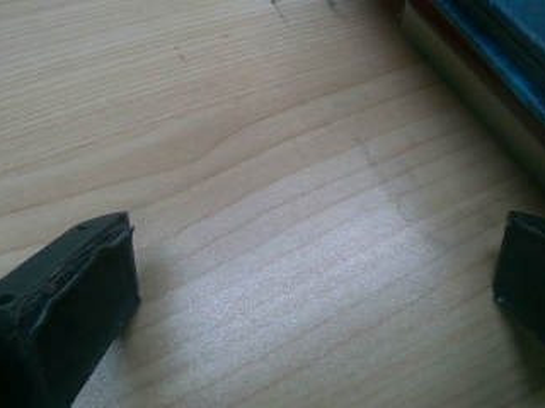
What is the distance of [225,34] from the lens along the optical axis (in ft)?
0.461

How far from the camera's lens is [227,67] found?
0.133m

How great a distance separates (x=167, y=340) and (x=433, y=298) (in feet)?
0.226

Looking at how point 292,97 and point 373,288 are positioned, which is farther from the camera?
point 292,97

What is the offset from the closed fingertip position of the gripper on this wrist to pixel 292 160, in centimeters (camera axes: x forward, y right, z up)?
(0.2, -0.5, 2.1)

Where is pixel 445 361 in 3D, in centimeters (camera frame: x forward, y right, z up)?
(8.9, 4.2, -3.8)

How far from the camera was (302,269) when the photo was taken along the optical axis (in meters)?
0.100

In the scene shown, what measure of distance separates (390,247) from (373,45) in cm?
8.0

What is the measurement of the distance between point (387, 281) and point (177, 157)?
0.237 feet

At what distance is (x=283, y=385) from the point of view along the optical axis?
0.088 meters

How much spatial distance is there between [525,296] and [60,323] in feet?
0.294

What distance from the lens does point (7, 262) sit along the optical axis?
0.102 m

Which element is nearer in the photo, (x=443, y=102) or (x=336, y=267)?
(x=336, y=267)

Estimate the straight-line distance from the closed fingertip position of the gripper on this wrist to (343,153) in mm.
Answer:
26

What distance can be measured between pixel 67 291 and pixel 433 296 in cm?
8.4

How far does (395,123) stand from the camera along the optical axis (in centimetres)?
12.1

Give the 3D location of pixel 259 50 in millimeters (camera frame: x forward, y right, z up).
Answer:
(137, -5, 57)

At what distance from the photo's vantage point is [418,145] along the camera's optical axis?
117 millimetres

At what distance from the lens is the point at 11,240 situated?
10.5cm

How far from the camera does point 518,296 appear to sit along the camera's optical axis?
79mm

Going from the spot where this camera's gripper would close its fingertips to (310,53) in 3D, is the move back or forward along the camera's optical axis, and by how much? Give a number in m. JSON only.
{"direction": "forward", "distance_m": 0.022}

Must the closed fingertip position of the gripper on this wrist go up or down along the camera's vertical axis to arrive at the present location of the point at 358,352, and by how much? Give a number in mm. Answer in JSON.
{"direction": "down", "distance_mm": 29}

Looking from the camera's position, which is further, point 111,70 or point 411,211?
point 111,70

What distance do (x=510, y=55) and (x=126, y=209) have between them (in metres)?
0.118

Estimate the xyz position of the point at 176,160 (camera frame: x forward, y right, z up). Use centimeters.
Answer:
(11.6, -3.0, 1.4)
